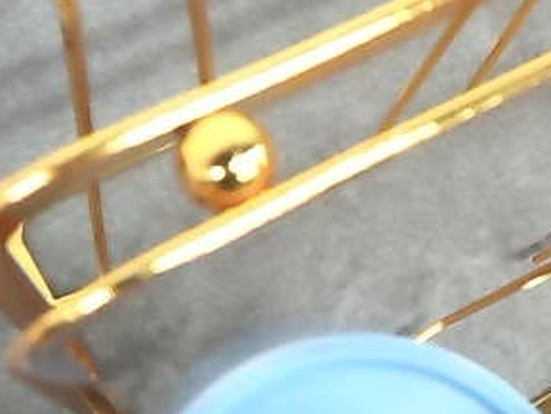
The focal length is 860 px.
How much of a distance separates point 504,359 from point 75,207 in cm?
13.5

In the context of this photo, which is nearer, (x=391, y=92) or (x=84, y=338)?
(x=84, y=338)

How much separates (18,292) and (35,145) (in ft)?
0.395

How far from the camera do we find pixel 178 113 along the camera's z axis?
103 millimetres

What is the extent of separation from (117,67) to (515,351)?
0.149 meters

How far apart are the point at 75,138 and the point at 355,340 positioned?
179mm

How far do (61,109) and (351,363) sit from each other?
186mm

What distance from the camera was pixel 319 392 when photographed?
0.331 ft

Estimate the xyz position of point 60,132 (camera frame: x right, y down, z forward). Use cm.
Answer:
(-6.3, -2.2, 26.4)

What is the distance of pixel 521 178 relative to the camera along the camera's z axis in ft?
0.898

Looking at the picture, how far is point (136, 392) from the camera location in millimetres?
240

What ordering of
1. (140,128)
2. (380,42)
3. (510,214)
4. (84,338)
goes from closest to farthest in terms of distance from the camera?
1. (140,128)
2. (380,42)
3. (84,338)
4. (510,214)

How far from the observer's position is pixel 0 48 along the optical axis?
0.271 metres

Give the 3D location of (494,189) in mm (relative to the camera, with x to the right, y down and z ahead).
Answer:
(70, -6, 272)

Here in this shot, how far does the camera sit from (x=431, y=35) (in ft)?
0.938

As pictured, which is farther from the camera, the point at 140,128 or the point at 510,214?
the point at 510,214

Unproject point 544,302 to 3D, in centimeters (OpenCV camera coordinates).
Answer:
(8.3, 2.9, 26.2)

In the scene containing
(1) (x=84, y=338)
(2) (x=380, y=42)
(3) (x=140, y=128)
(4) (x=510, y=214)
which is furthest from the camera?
(4) (x=510, y=214)

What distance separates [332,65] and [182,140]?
29mm

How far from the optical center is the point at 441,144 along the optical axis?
27.5cm

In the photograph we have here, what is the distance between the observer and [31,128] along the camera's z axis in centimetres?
26.4

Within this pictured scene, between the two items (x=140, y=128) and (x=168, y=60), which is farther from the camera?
(x=168, y=60)

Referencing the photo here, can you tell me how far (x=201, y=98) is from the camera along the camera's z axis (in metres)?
0.105
